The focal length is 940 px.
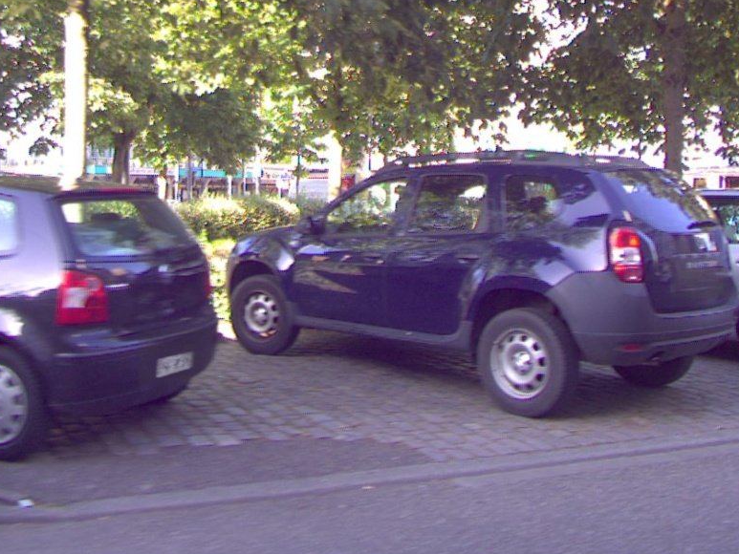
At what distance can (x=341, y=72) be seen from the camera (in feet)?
58.1

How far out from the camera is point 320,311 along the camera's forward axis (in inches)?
301

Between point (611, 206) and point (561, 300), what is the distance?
2.10 ft

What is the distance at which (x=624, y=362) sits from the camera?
745 centimetres

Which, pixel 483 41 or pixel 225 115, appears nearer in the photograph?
pixel 483 41

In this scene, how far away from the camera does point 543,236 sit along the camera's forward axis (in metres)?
6.23

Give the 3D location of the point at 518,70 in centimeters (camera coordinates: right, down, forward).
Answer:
(204, -277, 1320)

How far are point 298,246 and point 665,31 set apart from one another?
7211 millimetres

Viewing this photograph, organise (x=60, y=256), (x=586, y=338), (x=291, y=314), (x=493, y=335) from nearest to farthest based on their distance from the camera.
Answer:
1. (x=60, y=256)
2. (x=586, y=338)
3. (x=493, y=335)
4. (x=291, y=314)

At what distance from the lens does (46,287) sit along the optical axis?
4707 mm

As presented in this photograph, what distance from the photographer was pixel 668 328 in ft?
20.5

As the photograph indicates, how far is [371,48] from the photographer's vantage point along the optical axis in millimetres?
9504

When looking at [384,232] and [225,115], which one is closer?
[384,232]

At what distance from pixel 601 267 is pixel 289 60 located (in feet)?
38.1

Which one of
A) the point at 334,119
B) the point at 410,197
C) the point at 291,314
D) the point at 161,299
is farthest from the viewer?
the point at 334,119

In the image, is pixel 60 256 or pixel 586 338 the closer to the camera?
pixel 60 256

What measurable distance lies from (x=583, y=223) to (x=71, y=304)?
10.4 ft

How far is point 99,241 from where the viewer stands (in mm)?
5047

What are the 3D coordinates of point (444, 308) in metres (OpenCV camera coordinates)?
(0.51, 0.21, 6.80)

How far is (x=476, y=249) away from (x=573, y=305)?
0.76m

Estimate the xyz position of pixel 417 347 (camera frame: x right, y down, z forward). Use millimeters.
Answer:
(390, 572, 8355)

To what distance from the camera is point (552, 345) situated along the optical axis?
6125mm

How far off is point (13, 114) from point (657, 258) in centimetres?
1620
